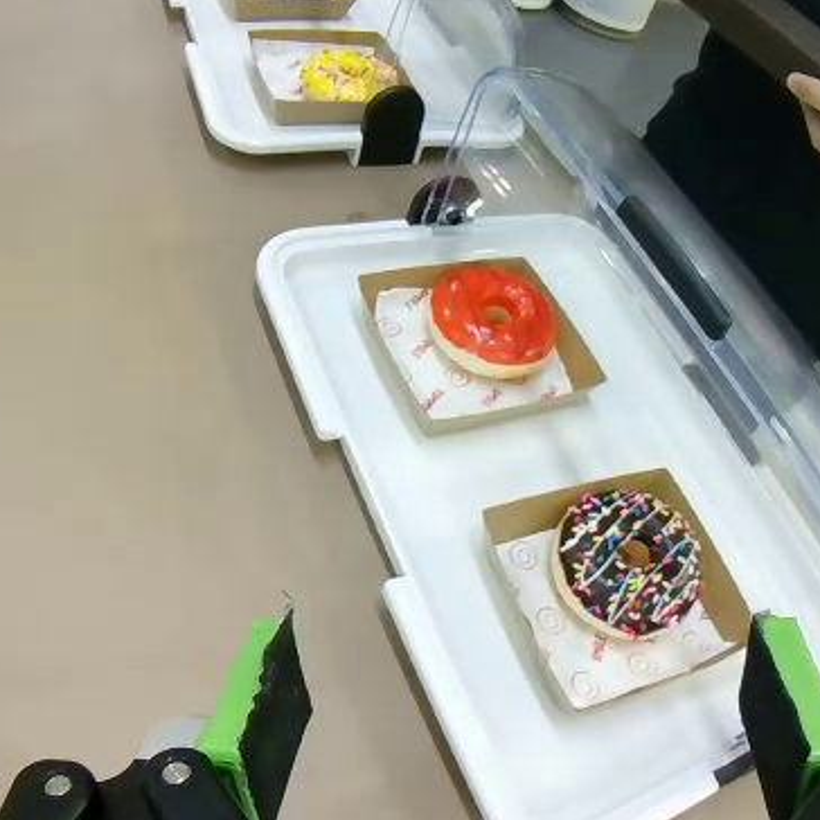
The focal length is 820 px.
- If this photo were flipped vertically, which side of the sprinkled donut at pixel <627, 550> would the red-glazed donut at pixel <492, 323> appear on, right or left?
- left
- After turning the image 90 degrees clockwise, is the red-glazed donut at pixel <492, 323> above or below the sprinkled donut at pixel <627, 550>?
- above
